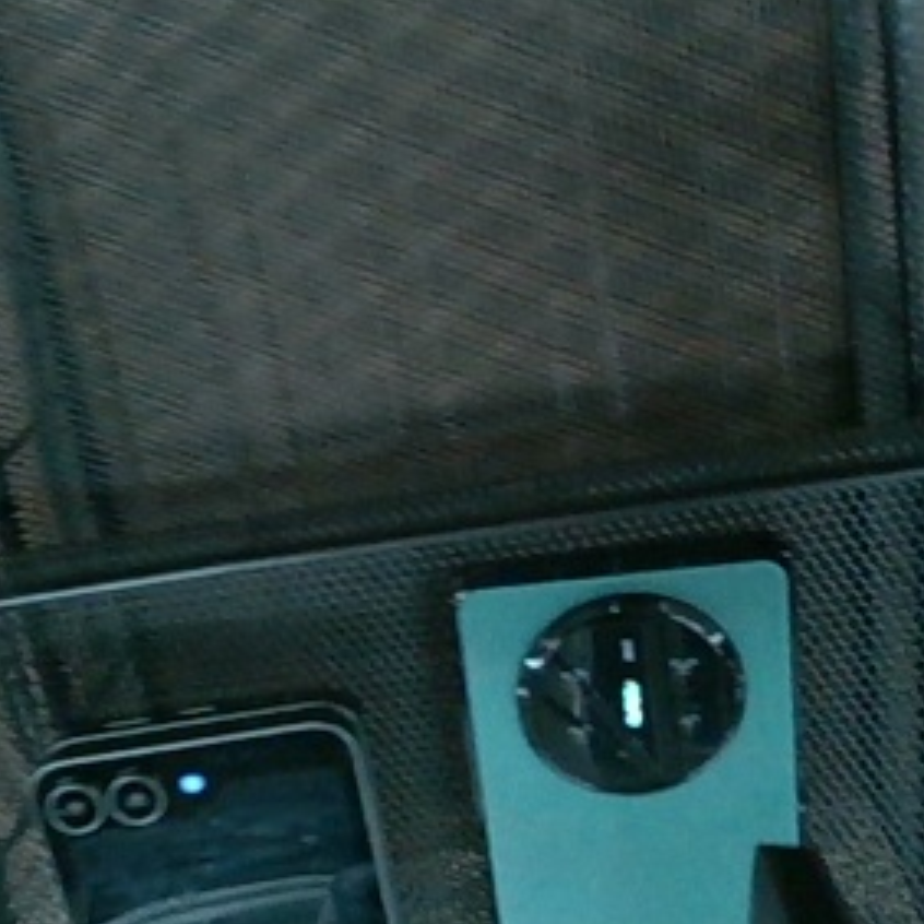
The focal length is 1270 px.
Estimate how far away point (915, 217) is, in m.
0.296
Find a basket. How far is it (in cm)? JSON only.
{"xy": [404, 119], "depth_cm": 36.0}
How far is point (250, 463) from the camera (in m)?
0.393
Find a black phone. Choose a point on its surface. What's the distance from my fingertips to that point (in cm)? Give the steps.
Where the fingertips would meet: pixel (389, 876), depth: about 16.4 cm
Black phone: pixel (221, 889), depth: about 27.8 cm
Ahead = object depth - fingertip depth = 27.8 - 16.4 = 11.4 cm
Right of the fingertips: about -4.5 cm
Down from the fingertips: about 4.5 cm
Distance = sqrt(ahead^2 + right^2 + down^2) = sqrt(11.4^2 + (-4.5)^2 + 4.5^2) = 13.1 cm
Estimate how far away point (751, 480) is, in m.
0.237
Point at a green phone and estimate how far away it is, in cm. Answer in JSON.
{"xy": [647, 889], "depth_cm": 28.0}
